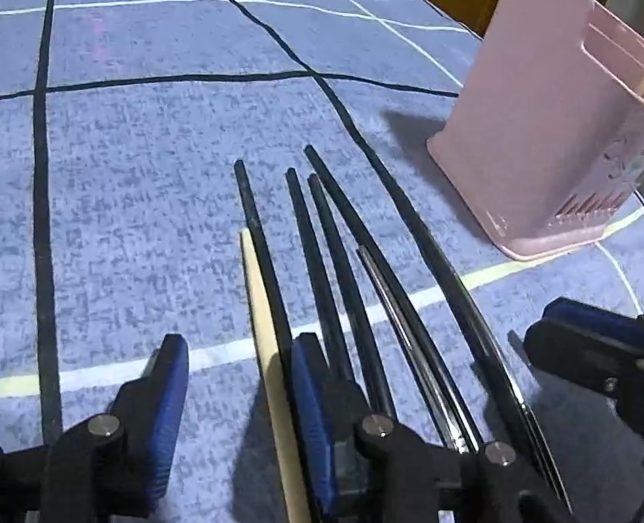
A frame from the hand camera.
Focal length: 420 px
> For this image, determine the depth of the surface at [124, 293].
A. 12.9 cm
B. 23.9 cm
A
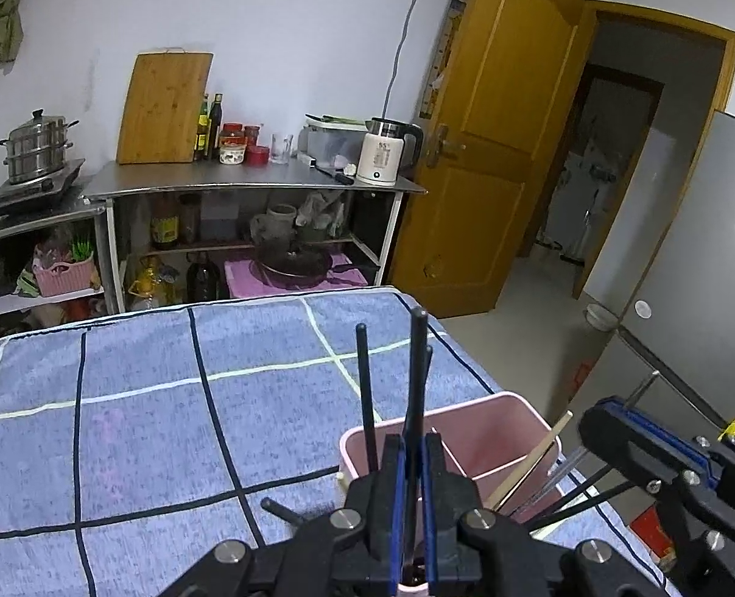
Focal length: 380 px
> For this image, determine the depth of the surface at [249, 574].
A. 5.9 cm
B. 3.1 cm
A
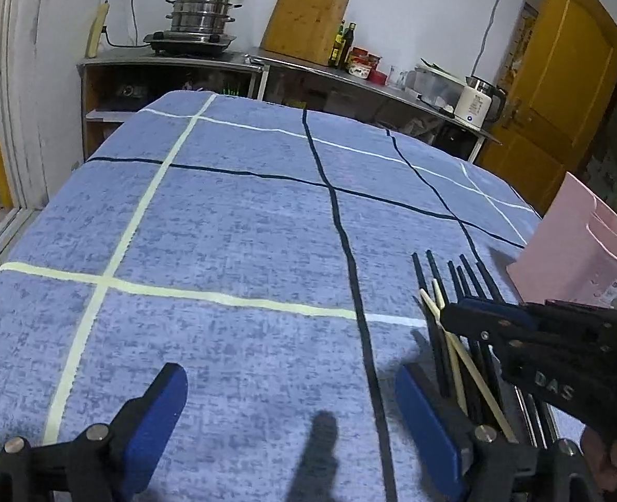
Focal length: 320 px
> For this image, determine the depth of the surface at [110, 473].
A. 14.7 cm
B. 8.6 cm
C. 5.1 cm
C
